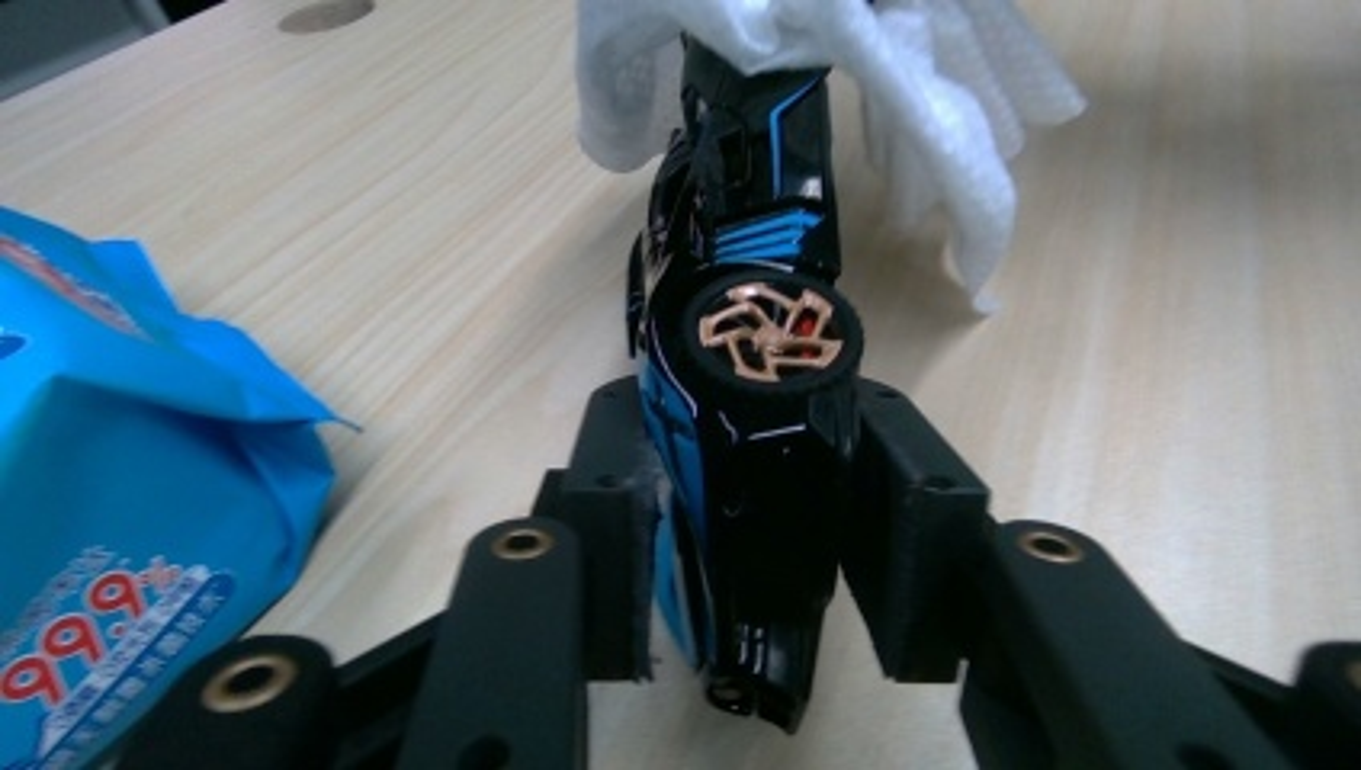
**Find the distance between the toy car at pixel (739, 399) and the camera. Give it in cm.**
7.8 cm.

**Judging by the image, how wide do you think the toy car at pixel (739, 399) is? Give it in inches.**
1.0 in.

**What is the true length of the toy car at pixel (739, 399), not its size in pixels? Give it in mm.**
89 mm.

